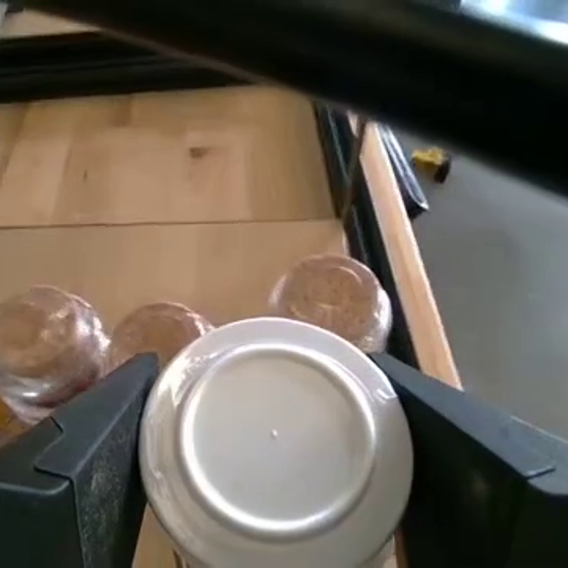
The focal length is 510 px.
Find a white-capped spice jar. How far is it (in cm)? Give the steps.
Position in the image: (278, 452)
Edge pixels: (141, 442), (409, 442)
Span in pixels = 409 - 141 = 268 px
Physical span ≈ 4.1 cm
Depth = focal length * physical span / span in pixels = 510 * 4.1 / 268 = 7.8 cm
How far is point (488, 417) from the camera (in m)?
0.07
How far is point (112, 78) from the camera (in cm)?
42.8
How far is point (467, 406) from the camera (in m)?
0.08
